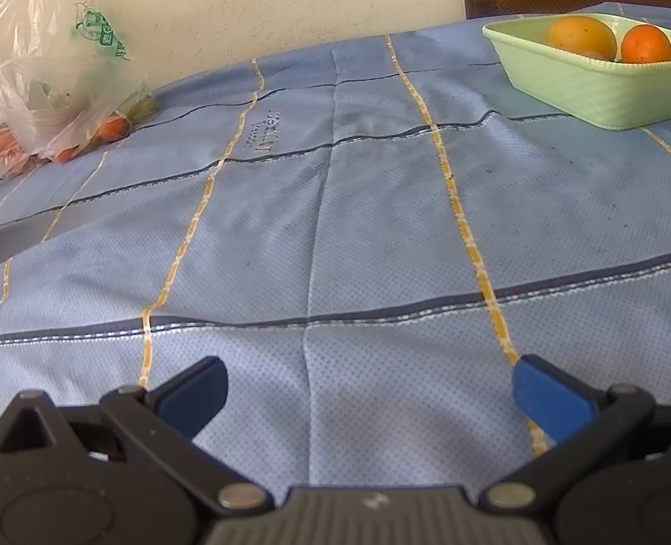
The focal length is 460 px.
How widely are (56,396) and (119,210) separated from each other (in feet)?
0.504

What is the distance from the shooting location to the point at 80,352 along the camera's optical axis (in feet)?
0.694

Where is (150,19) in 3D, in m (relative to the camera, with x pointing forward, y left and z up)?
(0.473, 0.241, 0.312)

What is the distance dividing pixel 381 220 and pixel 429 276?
0.168 feet

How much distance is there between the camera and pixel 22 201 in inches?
15.62

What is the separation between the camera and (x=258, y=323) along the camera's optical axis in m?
0.202

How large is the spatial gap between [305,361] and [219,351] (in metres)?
0.040

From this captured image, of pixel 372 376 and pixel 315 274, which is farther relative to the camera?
pixel 315 274

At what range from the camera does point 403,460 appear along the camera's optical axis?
0.143 meters

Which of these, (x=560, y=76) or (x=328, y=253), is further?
(x=560, y=76)

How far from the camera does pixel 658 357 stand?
143 mm

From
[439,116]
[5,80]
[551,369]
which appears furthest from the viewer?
[5,80]

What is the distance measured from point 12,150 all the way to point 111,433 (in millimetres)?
542

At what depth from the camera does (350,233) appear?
0.236m

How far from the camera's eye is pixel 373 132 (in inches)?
12.62

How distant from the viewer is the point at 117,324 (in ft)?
0.715

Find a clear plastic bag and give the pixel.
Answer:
(55, 80)

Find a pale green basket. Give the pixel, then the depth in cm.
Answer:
(618, 101), 24.4 cm

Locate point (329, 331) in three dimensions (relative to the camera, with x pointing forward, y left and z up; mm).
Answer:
(188, 3, -25)
